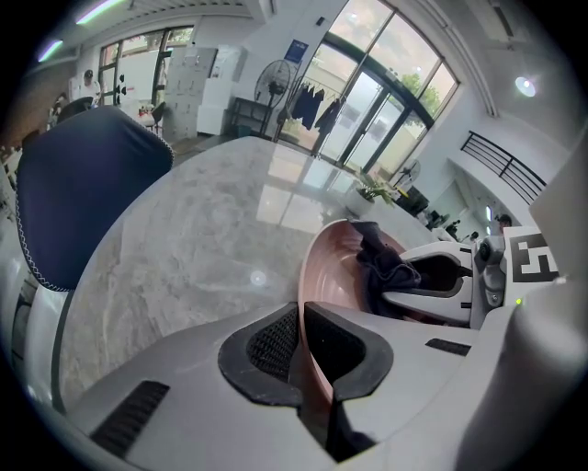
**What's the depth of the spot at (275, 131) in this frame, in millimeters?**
2486 mm

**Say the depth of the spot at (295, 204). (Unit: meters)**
0.211 m

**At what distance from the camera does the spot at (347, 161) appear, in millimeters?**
3379 mm

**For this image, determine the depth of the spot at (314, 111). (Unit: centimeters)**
212.7 cm

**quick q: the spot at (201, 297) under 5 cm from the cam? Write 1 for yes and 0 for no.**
0

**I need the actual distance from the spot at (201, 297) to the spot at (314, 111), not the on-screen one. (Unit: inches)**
124.2 in

